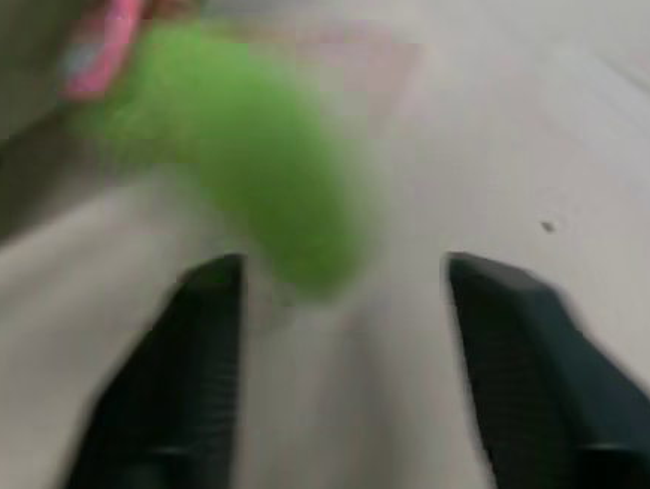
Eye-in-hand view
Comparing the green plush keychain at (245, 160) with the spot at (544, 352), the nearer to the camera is the spot at (544, 352).
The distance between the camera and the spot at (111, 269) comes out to one hundred thirty-four millimetres.
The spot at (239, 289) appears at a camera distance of eighty-eight millimetres.
